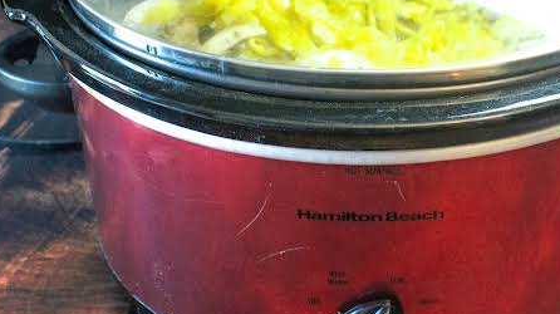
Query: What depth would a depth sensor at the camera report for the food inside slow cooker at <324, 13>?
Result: ~83.2cm
